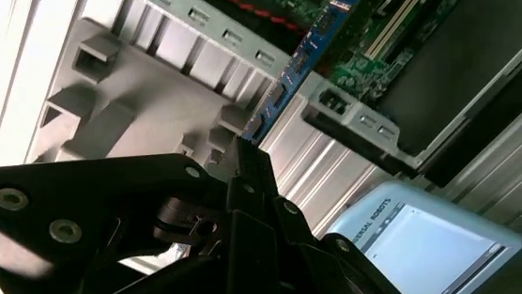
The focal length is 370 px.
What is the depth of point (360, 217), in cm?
41.9
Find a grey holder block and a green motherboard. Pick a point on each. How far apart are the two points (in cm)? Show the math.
Grey holder block: at (97, 52), depth: about 34.2 cm
Green motherboard: at (421, 8), depth: about 32.9 cm
Gap across the image: about 29.5 cm
Depth gap = 34.2 - 32.9 = 1.3 cm
Distance = sqrt(gap across the image^2 + depth gap^2) = sqrt(29.5^2 + 1.3^2) = 29.5 cm
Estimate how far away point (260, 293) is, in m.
0.078
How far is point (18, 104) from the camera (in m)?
0.417
